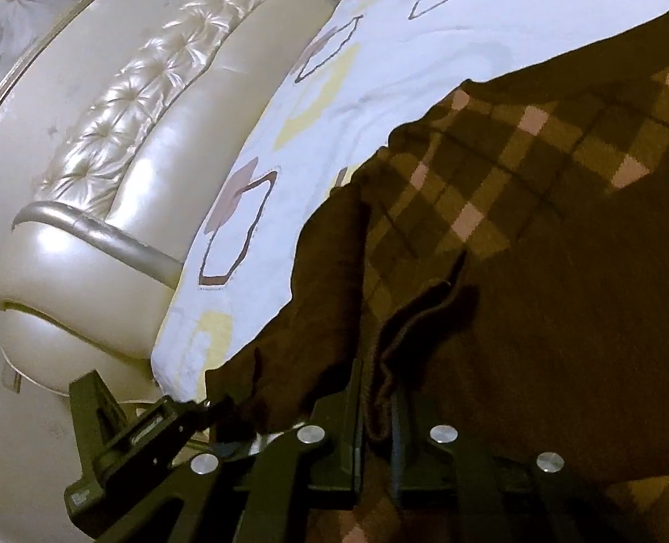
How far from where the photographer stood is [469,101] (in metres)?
0.209

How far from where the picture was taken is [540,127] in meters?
0.152

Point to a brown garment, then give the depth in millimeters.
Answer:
[627, 268], 89 millimeters

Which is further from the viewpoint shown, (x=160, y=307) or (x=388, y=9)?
(x=160, y=307)

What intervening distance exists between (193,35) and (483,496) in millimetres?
1323

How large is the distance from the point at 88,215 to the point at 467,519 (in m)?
0.955

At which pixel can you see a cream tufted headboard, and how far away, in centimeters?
(165, 90), 84.8 centimeters

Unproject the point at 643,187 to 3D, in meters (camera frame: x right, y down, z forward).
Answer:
(0.123, -0.036, 0.093)

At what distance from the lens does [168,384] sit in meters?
0.588

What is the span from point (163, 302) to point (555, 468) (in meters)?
0.847

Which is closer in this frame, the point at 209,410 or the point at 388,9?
the point at 209,410

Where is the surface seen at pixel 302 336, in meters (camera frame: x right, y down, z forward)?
(-0.021, 0.041, 0.214)

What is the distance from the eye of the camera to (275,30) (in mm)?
992

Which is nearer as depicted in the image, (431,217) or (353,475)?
(353,475)

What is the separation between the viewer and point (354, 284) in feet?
0.721

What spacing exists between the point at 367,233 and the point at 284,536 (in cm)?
21.4

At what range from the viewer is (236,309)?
1.372 feet

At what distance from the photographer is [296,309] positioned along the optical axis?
9.30 inches

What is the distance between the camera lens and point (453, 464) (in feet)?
0.209
